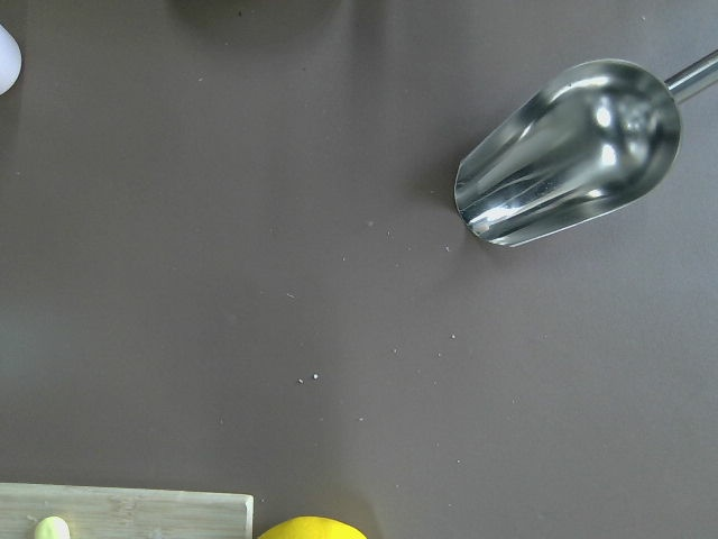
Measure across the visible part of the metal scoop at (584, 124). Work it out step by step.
Physical size: about 9.5 cm
Edges: (560, 74), (625, 205)
Size in pixels = sqrt((625 - 560)^2 + (205 - 74)^2) = 146 px
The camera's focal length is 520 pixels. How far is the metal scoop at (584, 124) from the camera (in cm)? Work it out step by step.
Distance from the camera = focal length * physical size / size in pixels = 520 * 9.5 / 146 = 33.8 cm
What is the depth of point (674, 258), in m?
0.37
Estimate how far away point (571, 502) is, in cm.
36.4
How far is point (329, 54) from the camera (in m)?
0.39
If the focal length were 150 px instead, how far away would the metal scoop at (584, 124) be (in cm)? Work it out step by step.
Distance from the camera = focal length * physical size / size in pixels = 150 * 9.5 / 146 = 9.8 cm
